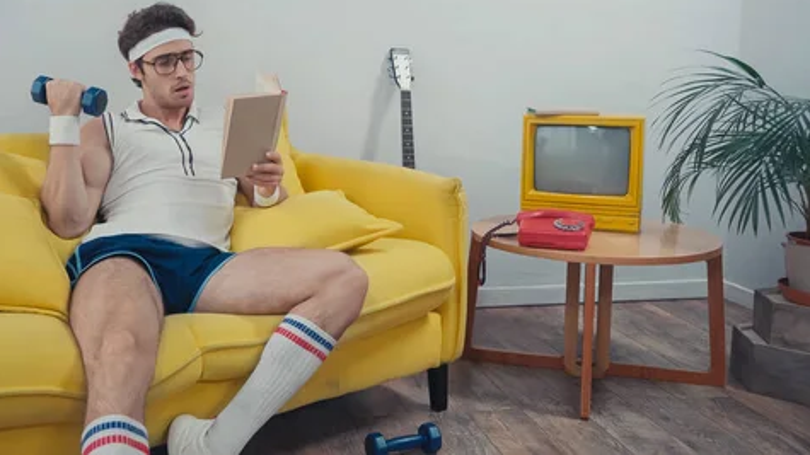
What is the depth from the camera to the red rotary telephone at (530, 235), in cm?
219.1
